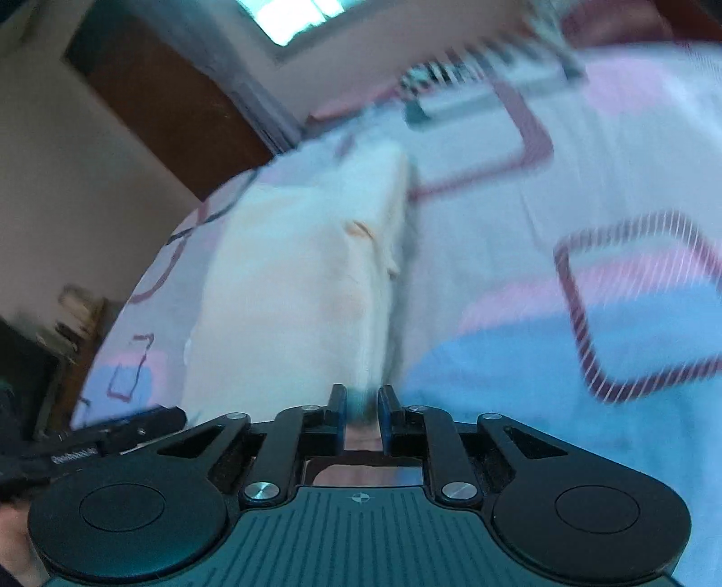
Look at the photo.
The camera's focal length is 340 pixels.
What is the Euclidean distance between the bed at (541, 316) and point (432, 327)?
About 5.7 cm, straight-line.
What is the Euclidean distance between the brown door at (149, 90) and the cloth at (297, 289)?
About 241.5 cm, straight-line.
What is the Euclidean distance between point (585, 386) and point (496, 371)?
About 4.4 cm, straight-line.
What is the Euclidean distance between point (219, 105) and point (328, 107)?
About 75.8 cm, straight-line.
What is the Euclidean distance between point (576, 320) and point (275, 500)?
About 14.6 cm, straight-line.
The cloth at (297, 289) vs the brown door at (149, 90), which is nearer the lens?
The cloth.
